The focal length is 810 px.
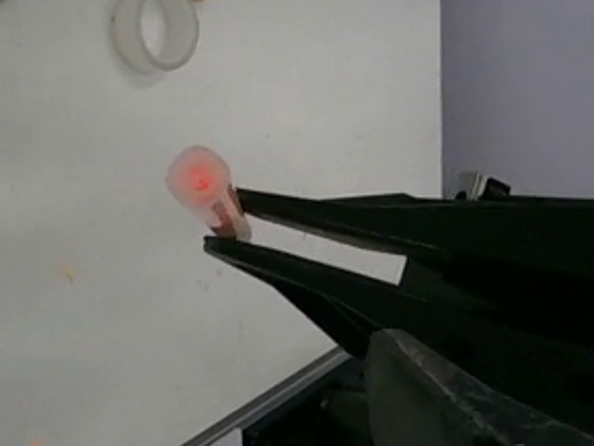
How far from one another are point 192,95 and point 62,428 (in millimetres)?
214

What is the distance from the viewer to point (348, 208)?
0.24m

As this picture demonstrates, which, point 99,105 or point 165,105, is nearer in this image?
point 99,105

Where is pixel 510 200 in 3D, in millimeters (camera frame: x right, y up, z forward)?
(60, 6, 240)

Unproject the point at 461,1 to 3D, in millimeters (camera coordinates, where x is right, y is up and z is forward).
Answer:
(155, 212, 805)

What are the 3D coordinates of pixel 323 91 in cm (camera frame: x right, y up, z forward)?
(1.8, 9.9, 62.0)

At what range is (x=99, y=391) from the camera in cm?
46.1

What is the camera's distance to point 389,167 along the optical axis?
71.8cm

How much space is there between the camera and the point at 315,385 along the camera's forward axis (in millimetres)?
639

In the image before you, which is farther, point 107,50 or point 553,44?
point 553,44

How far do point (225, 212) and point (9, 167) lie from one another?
225 mm

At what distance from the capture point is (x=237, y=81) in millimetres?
534

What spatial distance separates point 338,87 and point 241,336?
8.20 inches

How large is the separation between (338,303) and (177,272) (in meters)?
0.28

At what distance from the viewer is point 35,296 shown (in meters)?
0.42

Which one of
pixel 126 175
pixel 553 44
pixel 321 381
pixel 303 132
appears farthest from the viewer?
pixel 553 44

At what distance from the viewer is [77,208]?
43.3cm

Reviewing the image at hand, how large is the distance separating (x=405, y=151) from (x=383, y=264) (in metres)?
0.11

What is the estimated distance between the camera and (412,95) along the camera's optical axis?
0.73 metres

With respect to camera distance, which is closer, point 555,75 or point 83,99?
point 83,99

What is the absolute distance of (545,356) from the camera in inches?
8.41

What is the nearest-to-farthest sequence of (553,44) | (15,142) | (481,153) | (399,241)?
(399,241), (15,142), (553,44), (481,153)

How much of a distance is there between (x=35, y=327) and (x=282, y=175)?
0.23 m
